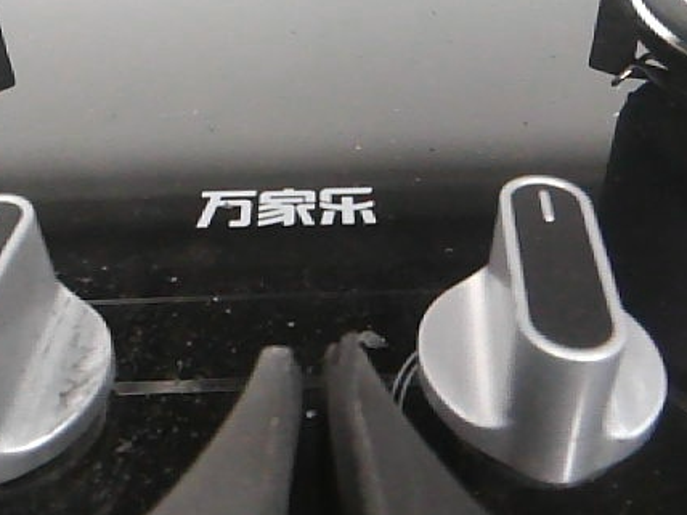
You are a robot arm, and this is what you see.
the surface at (x=402, y=382) depth from viewpoint:
170 millimeters
greater camera distance (the surface at (x=482, y=494), the surface at (x=634, y=21)):
the surface at (x=634, y=21)
viewer distance to the surface at (x=353, y=424):
91 millimeters
farther target (the surface at (x=573, y=299), the surface at (x=65, y=302)):
the surface at (x=65, y=302)
distance between the surface at (x=482, y=494) and the surface at (x=402, y=382):
28 millimeters
the surface at (x=103, y=275) camera depth:
198 millimeters
Distance (the surface at (x=103, y=275), the surface at (x=634, y=21)):
219 millimeters
